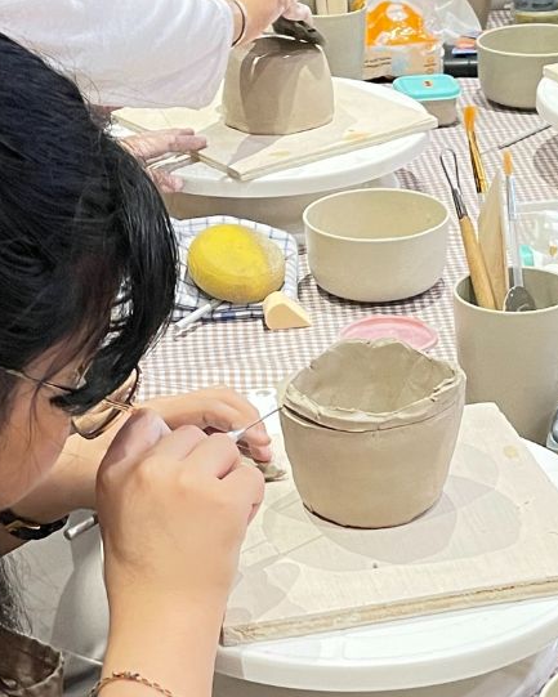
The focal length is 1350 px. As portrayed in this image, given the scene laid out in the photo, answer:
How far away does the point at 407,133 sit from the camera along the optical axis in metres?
1.60

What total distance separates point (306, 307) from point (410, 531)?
0.52 metres

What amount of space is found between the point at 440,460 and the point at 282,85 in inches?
31.1

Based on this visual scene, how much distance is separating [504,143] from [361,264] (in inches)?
18.6

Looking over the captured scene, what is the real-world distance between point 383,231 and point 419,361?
0.50 m

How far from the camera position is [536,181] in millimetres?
1624

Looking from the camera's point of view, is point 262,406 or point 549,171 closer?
point 262,406

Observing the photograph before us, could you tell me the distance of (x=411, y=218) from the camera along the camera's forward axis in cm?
143

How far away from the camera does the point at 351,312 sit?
4.54 ft

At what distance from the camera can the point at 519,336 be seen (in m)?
1.08

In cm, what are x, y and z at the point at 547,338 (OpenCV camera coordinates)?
(21, -1, 109)

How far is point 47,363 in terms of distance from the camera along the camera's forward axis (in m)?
0.72

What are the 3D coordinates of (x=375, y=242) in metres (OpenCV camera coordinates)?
(0.10, -0.10, 1.35)

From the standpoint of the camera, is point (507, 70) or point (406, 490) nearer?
point (406, 490)

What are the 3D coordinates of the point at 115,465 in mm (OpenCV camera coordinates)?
(-103, 73, 846)

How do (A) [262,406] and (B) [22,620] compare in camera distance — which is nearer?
(B) [22,620]

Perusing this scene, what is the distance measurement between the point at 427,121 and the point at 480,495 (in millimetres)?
759

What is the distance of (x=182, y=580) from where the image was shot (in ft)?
2.58

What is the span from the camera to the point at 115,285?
749mm

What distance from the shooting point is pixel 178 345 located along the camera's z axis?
1.34 metres

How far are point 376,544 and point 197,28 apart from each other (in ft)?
2.88

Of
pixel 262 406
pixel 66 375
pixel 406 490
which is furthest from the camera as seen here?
pixel 262 406

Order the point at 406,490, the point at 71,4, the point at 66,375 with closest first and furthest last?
the point at 66,375 < the point at 406,490 < the point at 71,4
